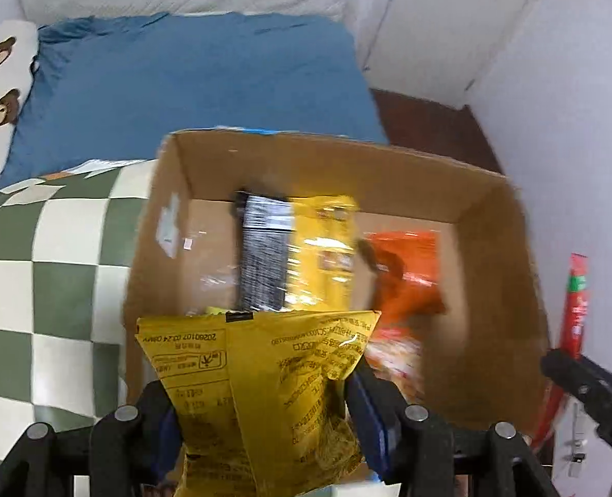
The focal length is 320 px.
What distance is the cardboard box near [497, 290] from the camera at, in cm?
29.3 cm
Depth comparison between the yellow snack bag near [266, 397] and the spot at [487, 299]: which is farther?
the spot at [487, 299]
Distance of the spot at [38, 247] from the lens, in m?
0.237 m
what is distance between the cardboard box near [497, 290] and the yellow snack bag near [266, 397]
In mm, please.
304 mm
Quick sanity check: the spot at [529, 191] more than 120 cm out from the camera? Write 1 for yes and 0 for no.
1
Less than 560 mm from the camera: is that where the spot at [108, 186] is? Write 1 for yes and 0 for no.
1
